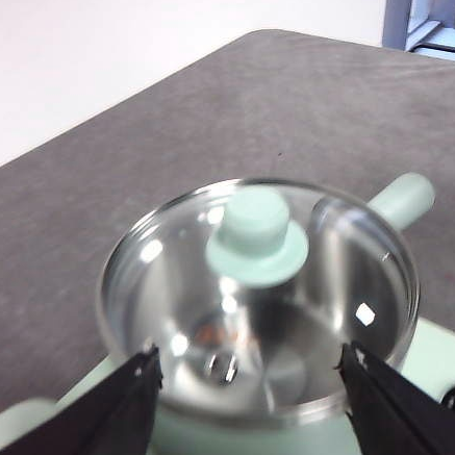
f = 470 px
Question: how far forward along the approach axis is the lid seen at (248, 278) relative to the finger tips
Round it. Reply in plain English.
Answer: 9 cm along the approach axis.

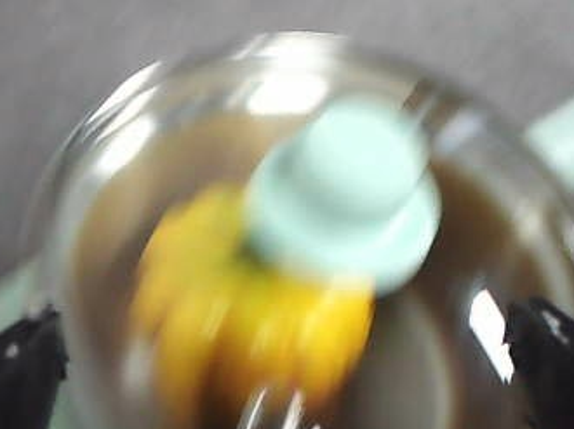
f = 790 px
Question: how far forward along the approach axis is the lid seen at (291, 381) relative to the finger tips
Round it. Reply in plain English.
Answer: 6 cm along the approach axis.

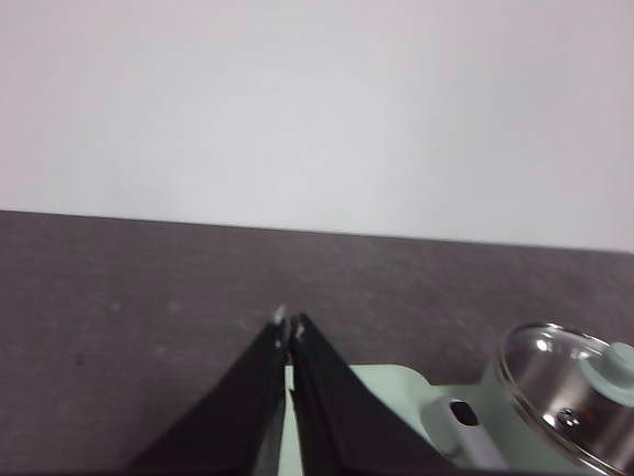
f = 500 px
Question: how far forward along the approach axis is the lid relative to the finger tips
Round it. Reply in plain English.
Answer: 26 cm along the approach axis.

